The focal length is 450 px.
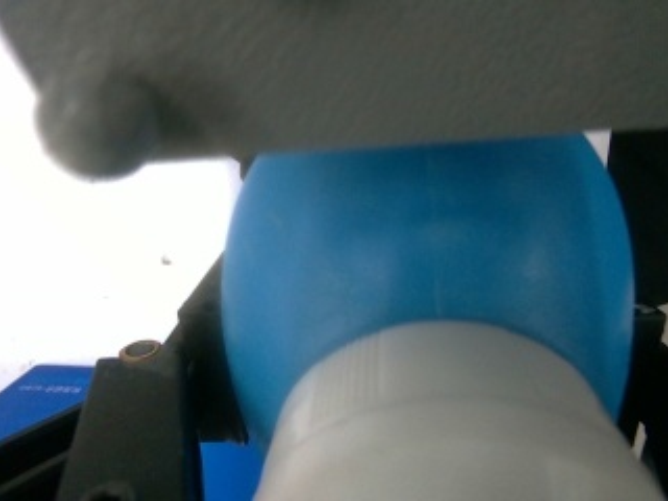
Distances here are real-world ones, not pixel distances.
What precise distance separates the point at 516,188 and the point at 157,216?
25.0 centimetres

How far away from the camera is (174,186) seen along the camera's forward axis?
271 millimetres

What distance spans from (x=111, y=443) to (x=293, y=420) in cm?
2.7

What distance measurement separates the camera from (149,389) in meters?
0.077

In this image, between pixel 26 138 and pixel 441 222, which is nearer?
pixel 441 222

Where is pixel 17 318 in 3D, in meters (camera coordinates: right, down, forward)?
(-0.226, 0.049, 0.331)

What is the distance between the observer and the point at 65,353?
33.7cm

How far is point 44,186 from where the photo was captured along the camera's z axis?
0.936 ft

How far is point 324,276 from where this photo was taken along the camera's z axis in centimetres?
7.6

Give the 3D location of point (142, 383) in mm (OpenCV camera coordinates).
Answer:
(-33, 23, 79)

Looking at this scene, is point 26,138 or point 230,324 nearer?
point 230,324

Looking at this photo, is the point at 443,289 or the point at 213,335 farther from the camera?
the point at 213,335

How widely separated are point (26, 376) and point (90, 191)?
0.509 ft

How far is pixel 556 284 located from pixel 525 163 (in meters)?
0.020

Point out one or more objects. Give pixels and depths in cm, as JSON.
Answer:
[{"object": "rounded blue shoulder", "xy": [422, 251], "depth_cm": 7.2}, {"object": "pale grey cap", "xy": [454, 418], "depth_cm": 5.2}]

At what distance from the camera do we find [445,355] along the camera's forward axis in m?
0.062

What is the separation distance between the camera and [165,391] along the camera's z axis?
7.7 centimetres

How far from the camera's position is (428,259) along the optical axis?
71mm
